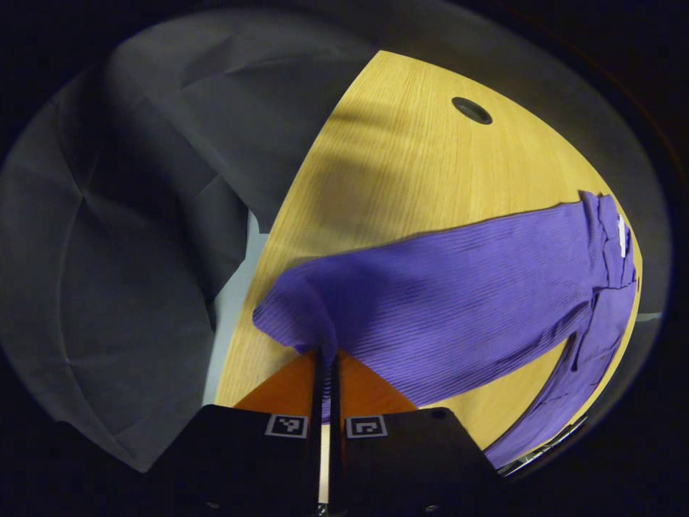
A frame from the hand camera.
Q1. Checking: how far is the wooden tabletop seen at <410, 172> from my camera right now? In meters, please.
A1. 0.166 meters

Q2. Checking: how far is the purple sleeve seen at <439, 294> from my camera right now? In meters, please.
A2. 0.151 meters

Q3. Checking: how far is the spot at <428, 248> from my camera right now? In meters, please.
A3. 0.153 meters

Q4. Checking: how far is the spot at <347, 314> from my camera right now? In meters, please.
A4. 0.141 meters

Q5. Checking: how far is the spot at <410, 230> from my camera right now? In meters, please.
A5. 0.157 meters

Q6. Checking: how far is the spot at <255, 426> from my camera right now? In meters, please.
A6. 0.053 meters

